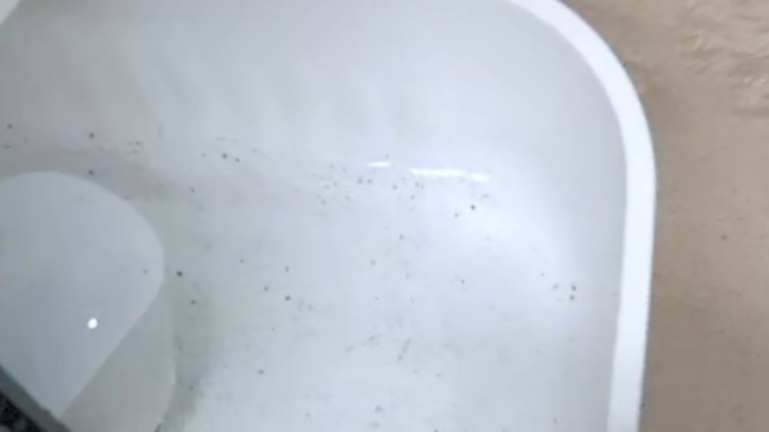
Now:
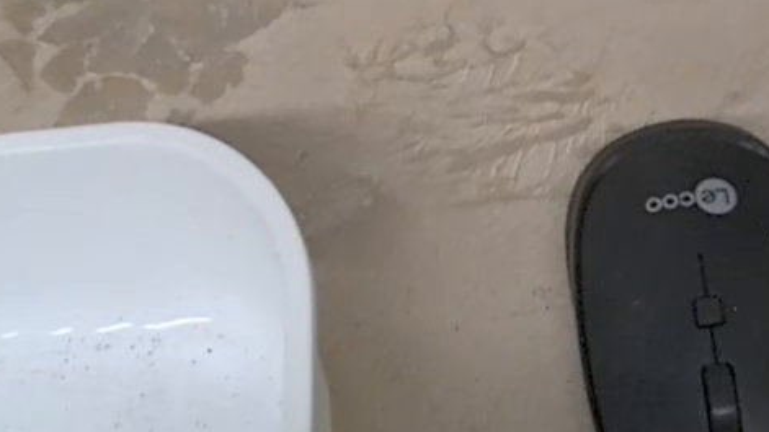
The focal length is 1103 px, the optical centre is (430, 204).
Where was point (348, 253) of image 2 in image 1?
hidden
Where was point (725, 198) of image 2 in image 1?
out of view
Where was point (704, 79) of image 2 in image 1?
out of view
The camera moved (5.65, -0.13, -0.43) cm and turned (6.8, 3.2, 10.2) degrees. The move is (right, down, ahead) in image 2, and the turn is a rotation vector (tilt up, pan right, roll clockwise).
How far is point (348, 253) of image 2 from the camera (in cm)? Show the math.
Same point in image 1: hidden, so can't triangulate
Estimated depth ≈ 30.7 cm
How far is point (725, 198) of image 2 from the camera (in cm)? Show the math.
Same point in image 1: out of view, so can't triangulate
Estimated depth ≈ 26.0 cm
